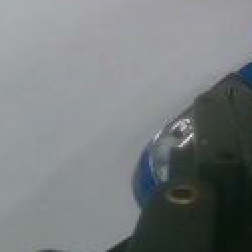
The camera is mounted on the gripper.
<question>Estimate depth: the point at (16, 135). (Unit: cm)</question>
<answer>The point at (16, 135) appears at a camera distance of 15.3 centimetres.</answer>
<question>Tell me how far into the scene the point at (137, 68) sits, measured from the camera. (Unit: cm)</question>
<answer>The point at (137, 68) is at a depth of 16.6 centimetres.</answer>
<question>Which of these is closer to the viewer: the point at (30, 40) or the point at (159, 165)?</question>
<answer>In this photo, of the point at (30, 40) and the point at (159, 165), the one closer to the camera is the point at (159, 165).</answer>
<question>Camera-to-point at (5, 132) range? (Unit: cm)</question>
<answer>The camera is separated from the point at (5, 132) by 15.3 centimetres.</answer>
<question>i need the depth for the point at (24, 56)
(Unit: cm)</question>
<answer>In this image, the depth of the point at (24, 56) is roughly 17.1 centimetres.</answer>
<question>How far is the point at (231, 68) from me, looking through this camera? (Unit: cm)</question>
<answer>From the viewpoint of this photo, the point at (231, 68) is 16.3 centimetres away.</answer>
